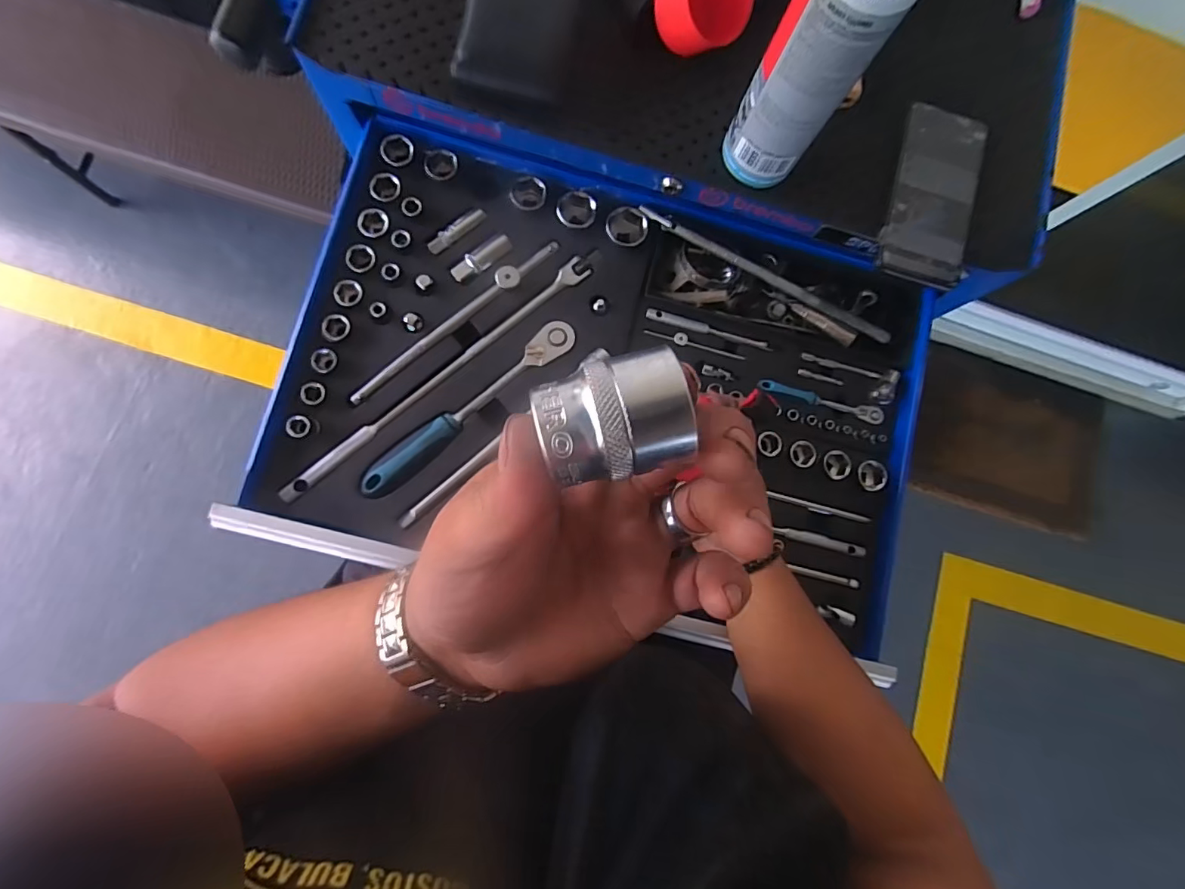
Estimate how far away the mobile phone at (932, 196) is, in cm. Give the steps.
Edge pixels: (954, 113), (912, 280)
Actual size across the line of sight: about 15.3 cm
Size in pixels = sqrt((954 - 912)^2 + (280 - 113)^2) = 172 px
Focal length: about 510 px
Depth = focal length * actual size / size in pixels = 510 * 15.3 / 172 = 45.4 cm
